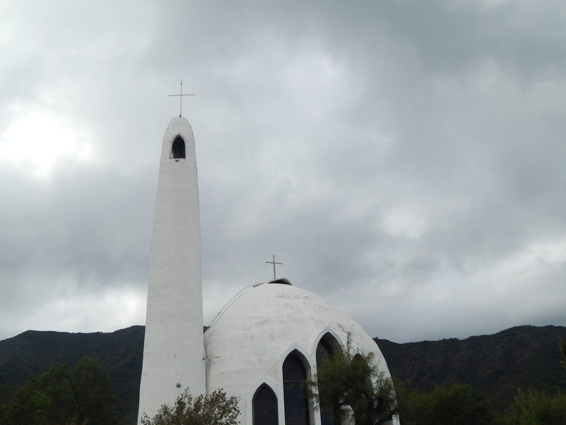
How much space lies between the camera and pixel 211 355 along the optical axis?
22979 millimetres

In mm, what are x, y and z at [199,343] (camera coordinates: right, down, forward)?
(-3543, 5563, 22337)

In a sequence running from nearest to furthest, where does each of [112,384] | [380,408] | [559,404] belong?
[380,408]
[559,404]
[112,384]

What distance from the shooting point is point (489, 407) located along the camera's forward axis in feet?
127

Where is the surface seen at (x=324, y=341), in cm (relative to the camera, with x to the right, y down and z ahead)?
(191, 596, 2437)

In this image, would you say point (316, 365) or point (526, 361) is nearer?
point (316, 365)

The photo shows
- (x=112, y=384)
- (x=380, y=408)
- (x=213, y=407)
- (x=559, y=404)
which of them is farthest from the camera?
(x=112, y=384)

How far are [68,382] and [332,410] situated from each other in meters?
26.2

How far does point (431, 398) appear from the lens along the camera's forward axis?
117 feet

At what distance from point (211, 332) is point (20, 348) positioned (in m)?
62.2

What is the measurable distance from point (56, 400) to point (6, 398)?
1082 cm

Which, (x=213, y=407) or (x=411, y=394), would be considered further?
(x=411, y=394)

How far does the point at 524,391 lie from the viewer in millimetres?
53295

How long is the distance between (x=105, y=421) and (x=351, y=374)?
92.1 ft

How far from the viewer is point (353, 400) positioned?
1909 centimetres

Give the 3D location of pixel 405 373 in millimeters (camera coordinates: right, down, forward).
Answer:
(16203, 21266, 69507)

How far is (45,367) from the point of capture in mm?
68434

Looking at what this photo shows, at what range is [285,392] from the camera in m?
22.4

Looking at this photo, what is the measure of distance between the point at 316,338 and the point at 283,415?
3570mm

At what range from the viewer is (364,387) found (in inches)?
750

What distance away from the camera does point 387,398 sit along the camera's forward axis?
18939 millimetres

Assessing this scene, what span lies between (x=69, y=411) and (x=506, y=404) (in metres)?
39.8

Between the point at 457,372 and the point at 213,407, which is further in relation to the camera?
the point at 457,372
